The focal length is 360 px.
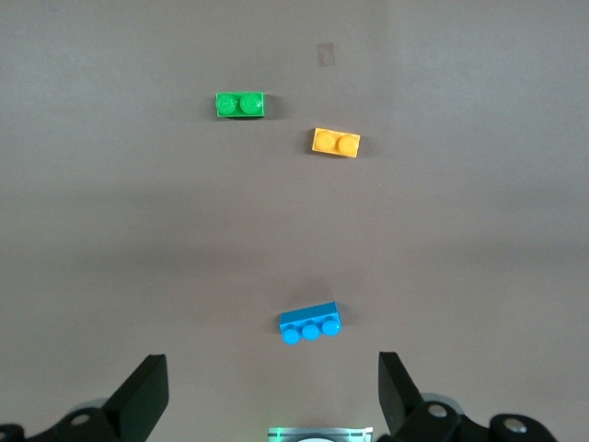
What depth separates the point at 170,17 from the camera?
47.9 centimetres

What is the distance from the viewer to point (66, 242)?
56.1cm

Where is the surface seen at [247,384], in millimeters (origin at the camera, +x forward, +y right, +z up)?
(629, -89, -282)

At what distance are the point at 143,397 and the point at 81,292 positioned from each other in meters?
0.550

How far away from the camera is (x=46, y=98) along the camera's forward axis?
19.92 inches

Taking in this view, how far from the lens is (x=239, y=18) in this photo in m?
0.481

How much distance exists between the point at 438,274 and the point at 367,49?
1.181 ft

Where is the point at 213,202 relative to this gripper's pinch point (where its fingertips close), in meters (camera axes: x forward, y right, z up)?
(0.381, -0.117, 0.097)

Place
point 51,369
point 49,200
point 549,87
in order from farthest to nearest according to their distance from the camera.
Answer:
1. point 51,369
2. point 49,200
3. point 549,87

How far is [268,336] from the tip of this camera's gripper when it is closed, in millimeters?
460

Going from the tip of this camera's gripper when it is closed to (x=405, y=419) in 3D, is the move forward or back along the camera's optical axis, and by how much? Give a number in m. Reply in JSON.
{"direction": "back", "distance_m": 0.049}

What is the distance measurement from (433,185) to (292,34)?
298 mm

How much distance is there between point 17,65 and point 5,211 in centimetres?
21.7

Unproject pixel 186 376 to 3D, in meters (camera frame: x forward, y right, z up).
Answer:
(0.625, -0.196, -0.266)

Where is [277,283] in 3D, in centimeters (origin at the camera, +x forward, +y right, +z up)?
(58.0, -3.2, -9.4)

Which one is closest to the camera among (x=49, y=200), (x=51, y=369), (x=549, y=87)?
(x=549, y=87)

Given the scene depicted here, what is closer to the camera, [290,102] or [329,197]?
[290,102]

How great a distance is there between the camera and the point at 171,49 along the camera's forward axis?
0.490 m

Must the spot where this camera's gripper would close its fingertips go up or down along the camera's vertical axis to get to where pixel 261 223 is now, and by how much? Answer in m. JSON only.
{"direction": "up", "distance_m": 0.065}

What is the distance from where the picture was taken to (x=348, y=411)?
0.645 m

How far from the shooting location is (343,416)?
648 millimetres

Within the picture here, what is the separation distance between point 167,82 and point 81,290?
1.190 ft

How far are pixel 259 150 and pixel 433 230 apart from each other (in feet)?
0.966

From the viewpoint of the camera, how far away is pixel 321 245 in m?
0.563

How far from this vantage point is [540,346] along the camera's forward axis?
2.005 ft

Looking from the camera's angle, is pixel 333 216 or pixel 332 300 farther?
pixel 332 300

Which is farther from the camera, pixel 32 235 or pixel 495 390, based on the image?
pixel 495 390
